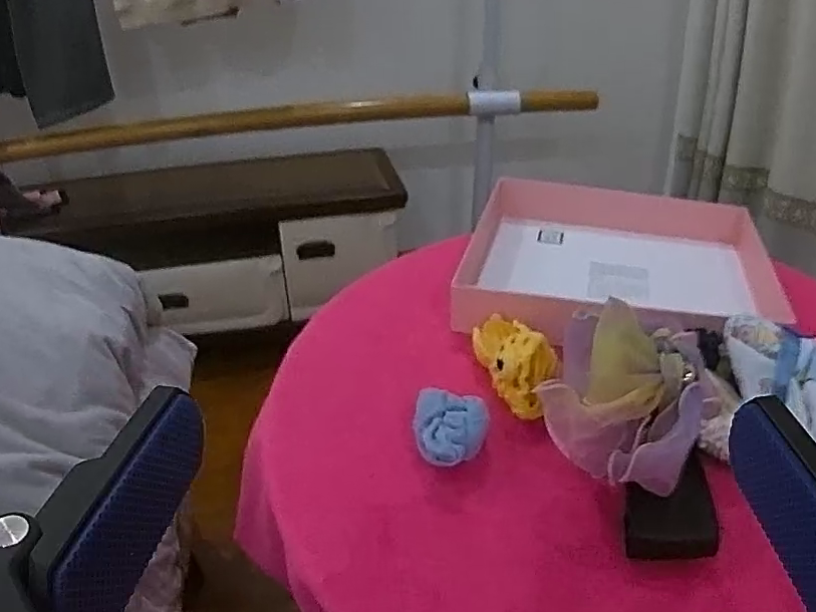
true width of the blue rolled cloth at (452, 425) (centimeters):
4.9
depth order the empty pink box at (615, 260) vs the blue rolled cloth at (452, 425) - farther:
empty pink box
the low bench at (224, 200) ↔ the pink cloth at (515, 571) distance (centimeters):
133.9
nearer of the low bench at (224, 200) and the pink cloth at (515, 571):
pink cloth
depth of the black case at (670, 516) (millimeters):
323
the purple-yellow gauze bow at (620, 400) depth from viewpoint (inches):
13.7
